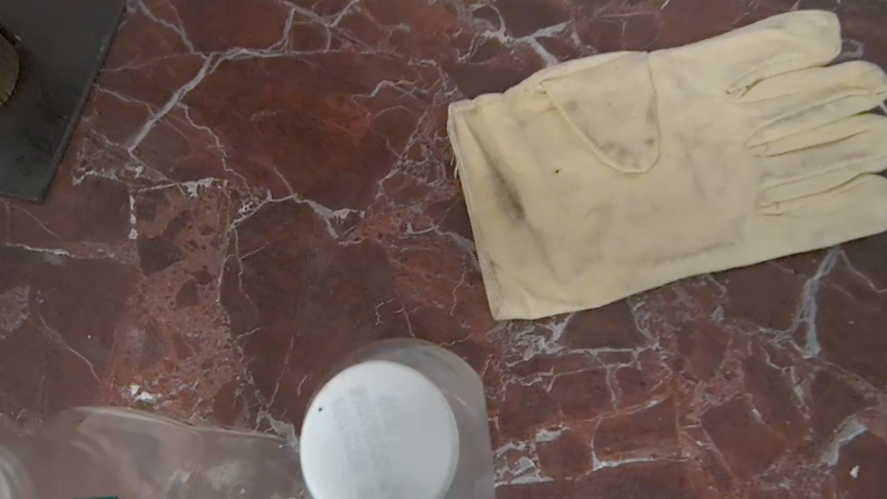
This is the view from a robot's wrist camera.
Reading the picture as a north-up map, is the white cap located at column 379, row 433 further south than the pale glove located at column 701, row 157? yes
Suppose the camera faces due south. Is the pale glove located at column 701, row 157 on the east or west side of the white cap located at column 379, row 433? west
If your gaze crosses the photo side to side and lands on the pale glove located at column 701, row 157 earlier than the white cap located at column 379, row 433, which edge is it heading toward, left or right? left
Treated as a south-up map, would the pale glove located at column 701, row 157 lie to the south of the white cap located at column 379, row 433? yes
